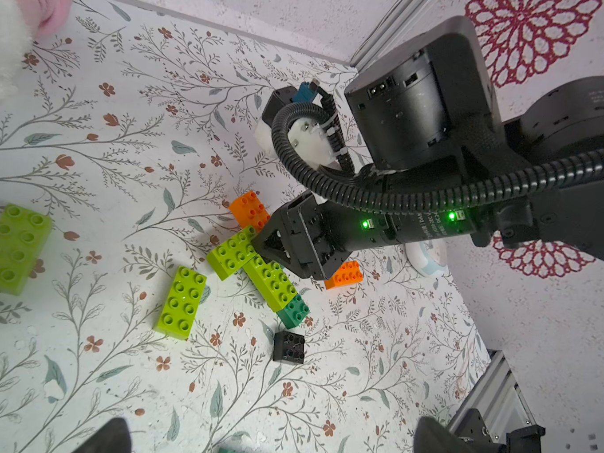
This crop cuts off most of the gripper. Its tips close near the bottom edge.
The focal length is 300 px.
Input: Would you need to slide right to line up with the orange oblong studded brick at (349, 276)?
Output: Yep.
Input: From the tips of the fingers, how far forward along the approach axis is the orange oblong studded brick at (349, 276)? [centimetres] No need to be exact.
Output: Approx. 33cm.
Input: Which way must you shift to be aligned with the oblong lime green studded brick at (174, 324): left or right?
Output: Left.
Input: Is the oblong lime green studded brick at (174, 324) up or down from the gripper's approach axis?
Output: Down.
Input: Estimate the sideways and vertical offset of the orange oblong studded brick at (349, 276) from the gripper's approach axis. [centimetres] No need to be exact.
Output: 11cm right, then 13cm down.
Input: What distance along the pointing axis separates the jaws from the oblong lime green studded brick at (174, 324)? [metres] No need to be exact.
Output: Approx. 0.17m.
